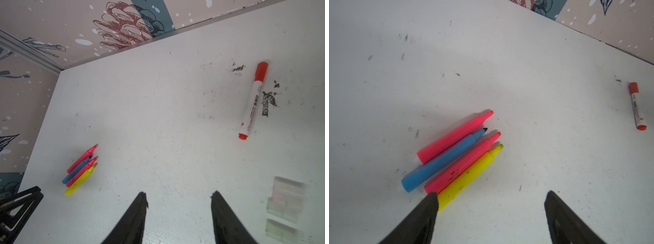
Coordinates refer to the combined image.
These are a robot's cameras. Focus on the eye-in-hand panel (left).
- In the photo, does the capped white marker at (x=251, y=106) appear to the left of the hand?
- No.
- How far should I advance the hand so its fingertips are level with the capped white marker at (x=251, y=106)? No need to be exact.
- Looks like 0.17 m.
